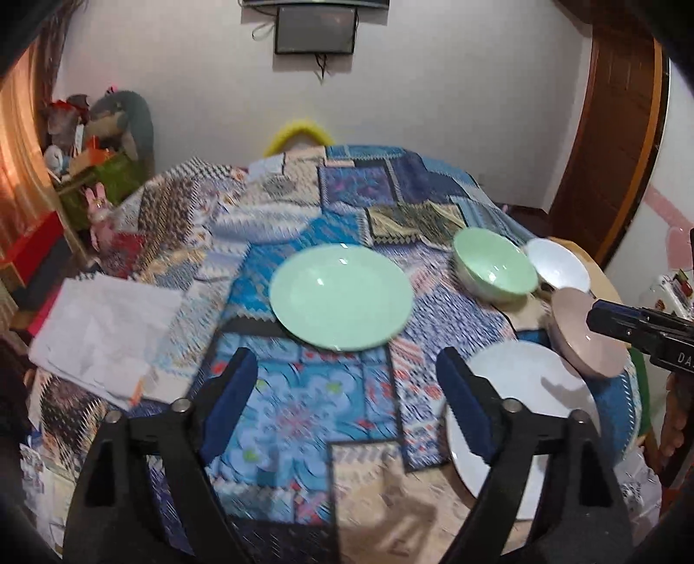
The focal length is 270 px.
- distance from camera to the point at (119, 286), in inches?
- 16.7 inches
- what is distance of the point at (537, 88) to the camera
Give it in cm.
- 114.1 centimeters
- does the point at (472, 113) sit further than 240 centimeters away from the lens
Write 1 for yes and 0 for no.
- 0
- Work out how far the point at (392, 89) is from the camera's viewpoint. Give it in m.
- 1.182 meters
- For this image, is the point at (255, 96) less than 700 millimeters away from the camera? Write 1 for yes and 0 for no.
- 0
